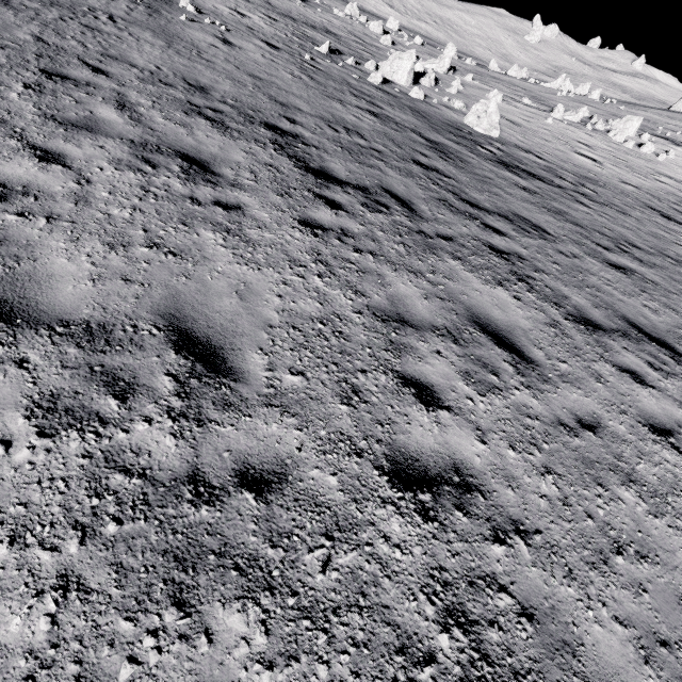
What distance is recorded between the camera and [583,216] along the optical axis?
1105 centimetres

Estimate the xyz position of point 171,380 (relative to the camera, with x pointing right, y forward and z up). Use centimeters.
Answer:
(-148, 298, -35)

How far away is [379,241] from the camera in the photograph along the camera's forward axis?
5.86m

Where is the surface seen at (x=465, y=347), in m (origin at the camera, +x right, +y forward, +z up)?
(1.67, 4.59, -0.09)

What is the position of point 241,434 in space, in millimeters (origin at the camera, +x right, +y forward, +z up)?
(-834, 2854, -780)

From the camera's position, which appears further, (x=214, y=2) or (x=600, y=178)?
(x=214, y=2)

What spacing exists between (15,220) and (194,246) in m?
1.78

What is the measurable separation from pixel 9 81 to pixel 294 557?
8446 mm

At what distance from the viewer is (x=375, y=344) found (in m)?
4.09

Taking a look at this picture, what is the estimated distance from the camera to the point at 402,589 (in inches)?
96.5

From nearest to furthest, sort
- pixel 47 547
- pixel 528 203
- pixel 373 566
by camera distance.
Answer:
pixel 47 547 < pixel 373 566 < pixel 528 203

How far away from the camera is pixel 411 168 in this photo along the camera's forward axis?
9.09 metres

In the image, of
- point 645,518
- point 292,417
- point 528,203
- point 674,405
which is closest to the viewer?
point 292,417

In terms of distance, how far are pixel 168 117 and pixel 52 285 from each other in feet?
16.6

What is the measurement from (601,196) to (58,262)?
17399 millimetres

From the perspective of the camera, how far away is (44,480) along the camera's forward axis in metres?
2.24

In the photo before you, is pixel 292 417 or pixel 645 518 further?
pixel 645 518

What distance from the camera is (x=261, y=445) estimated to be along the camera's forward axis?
112 inches

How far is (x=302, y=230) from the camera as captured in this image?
5316 millimetres

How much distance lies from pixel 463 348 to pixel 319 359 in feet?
6.81

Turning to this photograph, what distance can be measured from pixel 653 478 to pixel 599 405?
3.27ft

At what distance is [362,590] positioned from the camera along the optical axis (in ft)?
7.79

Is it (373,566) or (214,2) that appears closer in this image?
(373,566)
